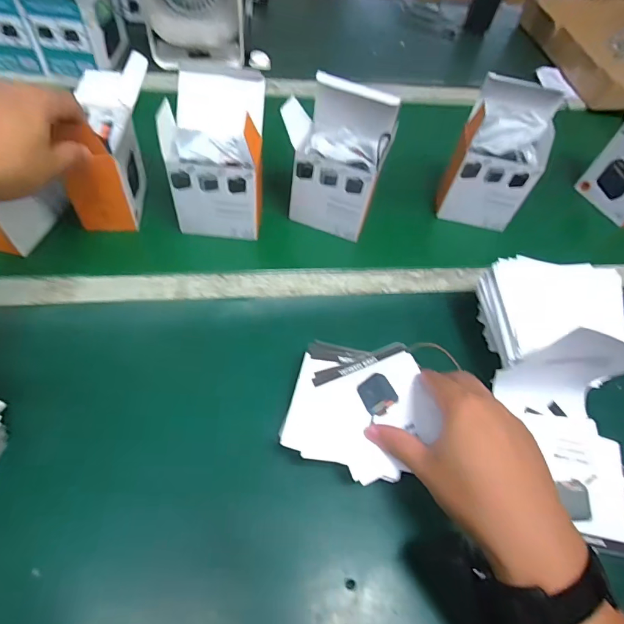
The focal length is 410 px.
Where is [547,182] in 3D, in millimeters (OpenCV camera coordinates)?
(393, -216, 683)

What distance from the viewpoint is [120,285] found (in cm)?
46.3

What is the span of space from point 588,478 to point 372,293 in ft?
0.94

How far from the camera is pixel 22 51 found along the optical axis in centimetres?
62.5

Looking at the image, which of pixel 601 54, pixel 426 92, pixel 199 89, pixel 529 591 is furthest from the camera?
pixel 601 54

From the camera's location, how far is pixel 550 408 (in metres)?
0.43

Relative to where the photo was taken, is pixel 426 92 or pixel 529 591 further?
pixel 426 92

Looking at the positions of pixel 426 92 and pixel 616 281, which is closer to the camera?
pixel 616 281

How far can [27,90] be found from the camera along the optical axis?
30.8 centimetres

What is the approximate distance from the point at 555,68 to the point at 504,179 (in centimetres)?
49.6

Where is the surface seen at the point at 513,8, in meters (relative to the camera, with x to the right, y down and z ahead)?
(0.440, -0.662, 0.893)

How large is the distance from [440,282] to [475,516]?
30.7 cm

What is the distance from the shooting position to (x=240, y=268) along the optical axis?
666mm

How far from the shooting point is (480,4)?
0.86 meters

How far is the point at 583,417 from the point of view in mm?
428

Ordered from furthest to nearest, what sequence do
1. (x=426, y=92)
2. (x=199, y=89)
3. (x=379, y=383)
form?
(x=426, y=92) → (x=199, y=89) → (x=379, y=383)

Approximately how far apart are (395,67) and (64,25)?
676mm

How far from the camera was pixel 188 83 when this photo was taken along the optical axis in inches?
17.99

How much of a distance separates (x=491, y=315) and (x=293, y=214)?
0.907ft

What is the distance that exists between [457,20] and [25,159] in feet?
3.09

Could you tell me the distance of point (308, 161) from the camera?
1.547 ft

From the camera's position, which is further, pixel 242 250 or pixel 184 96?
pixel 242 250

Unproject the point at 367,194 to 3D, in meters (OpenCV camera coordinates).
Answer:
(0.065, -0.138, 0.479)
